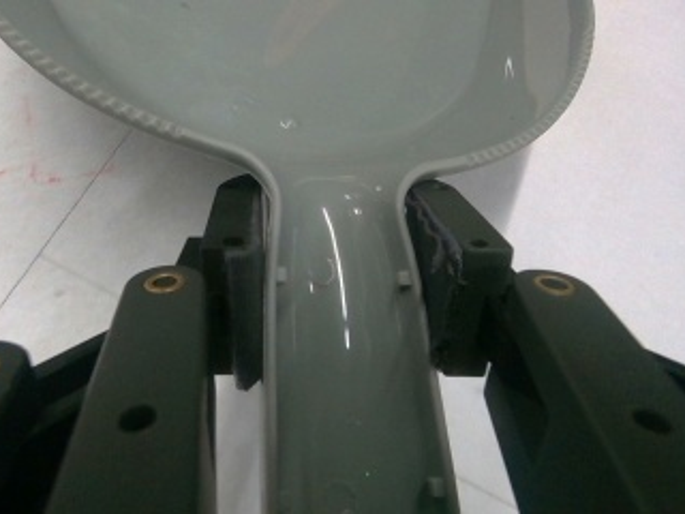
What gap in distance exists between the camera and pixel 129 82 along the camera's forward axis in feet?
0.368

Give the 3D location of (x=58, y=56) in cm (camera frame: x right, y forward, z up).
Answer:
(-6.0, 9.2, 4.2)

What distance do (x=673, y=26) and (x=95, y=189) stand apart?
24.5cm

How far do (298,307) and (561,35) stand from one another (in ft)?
0.395

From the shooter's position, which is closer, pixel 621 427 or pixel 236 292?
pixel 621 427

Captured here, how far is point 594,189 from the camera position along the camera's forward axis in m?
0.176

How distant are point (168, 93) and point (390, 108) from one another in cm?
6.4

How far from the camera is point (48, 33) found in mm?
98

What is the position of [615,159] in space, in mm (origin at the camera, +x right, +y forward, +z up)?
(102, 184, 37)

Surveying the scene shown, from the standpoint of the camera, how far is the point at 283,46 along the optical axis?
137 millimetres

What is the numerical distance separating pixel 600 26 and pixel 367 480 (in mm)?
208

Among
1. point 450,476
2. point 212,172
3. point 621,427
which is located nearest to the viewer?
point 621,427

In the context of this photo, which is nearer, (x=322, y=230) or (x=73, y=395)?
(x=73, y=395)

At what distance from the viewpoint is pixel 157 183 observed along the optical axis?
0.453 ft

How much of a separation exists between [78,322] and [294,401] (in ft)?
0.247

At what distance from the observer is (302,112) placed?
0.428 feet

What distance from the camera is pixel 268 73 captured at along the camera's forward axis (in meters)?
0.132

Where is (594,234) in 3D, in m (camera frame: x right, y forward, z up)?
(0.087, 0.169, 0.008)

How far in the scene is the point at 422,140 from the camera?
131mm

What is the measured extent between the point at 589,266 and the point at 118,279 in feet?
0.497

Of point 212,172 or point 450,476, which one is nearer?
point 450,476

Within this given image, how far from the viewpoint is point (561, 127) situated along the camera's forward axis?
0.180 m

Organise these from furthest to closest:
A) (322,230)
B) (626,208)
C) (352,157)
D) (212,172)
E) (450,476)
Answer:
(626,208)
(212,172)
(352,157)
(322,230)
(450,476)
